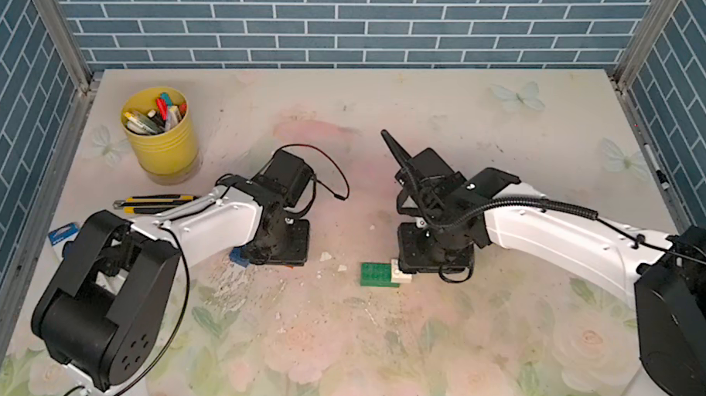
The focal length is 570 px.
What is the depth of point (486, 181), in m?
0.658
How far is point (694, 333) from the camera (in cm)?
46.3
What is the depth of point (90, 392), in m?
0.533
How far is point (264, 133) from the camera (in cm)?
113.2
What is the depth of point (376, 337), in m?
0.879
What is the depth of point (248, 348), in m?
0.868
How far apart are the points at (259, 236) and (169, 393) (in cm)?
31.5
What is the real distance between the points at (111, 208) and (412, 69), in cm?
67.6
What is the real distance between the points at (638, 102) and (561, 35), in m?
0.239
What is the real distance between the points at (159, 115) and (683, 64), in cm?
98.0
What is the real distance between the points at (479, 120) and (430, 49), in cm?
18.6
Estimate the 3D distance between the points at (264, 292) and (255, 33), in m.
0.535
